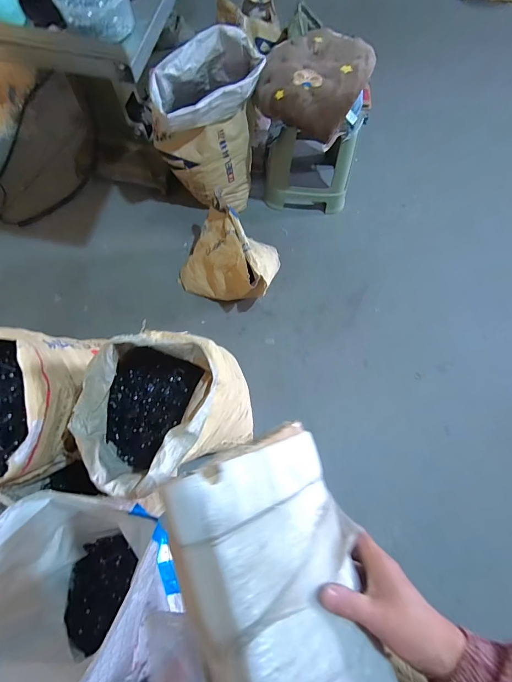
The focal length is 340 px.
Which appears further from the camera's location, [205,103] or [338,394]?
[338,394]

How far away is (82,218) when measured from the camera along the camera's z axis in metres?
1.594

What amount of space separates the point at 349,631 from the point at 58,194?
1882 millimetres

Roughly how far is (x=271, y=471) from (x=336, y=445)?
113.6cm

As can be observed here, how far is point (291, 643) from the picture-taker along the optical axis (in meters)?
0.273

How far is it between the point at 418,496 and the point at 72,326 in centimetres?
154.2

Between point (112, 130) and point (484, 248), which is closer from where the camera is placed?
point (112, 130)

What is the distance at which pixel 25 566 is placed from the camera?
2.407 ft

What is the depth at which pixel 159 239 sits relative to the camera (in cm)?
160.1

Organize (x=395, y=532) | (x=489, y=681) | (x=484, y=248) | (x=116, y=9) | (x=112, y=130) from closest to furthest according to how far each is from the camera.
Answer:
(x=489, y=681) < (x=116, y=9) < (x=395, y=532) < (x=112, y=130) < (x=484, y=248)

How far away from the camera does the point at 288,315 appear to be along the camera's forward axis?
1449 millimetres

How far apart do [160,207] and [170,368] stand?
1055 millimetres

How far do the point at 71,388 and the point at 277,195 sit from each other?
1.192 meters

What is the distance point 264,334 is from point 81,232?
980 millimetres

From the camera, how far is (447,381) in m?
1.332

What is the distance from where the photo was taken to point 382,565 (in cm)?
33.0

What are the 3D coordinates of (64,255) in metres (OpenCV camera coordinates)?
(-0.864, -0.386, 1.536)

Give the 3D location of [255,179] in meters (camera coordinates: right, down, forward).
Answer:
(-0.001, -0.763, 1.611)

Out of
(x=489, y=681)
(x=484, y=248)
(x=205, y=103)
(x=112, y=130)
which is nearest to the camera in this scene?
(x=489, y=681)

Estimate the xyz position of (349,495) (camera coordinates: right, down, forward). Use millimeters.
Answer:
(362, 599, 1323)

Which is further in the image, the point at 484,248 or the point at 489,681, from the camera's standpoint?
the point at 484,248

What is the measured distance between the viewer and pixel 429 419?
4.356ft

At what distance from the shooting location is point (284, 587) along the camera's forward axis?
0.937 ft
